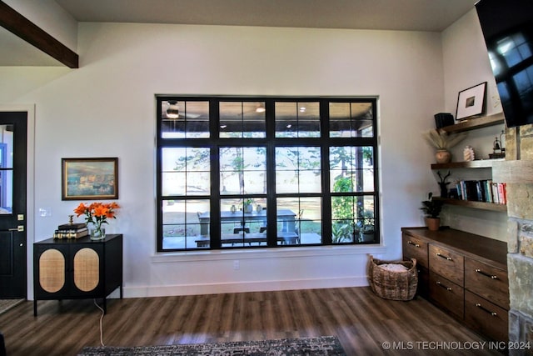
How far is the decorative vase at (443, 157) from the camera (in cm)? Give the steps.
Edge pixels: (435, 156), (451, 156)
Physical size ≈ 22.3 cm
Size in the image = 451 − 435 = 16 px
Focal length ≈ 250 px
Depth = focal length × physical size / size in the image = 250 × 22.3 / 16 = 348.4 cm
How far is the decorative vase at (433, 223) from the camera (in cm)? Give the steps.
Edge pixels: (424, 221), (440, 221)
Physical size ≈ 21.4 cm
Size in the image = 440 − 424 = 16 px
Depth = focal length × physical size / size in the image = 250 × 21.4 / 16 = 334.4 cm
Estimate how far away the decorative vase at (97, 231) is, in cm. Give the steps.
Edge pixels: (96, 222), (96, 240)
Physical size ≈ 20.9 cm
Size in the image = 240 − 222 = 18 px
Depth = focal length × physical size / size in the image = 250 × 20.9 / 18 = 290.3 cm
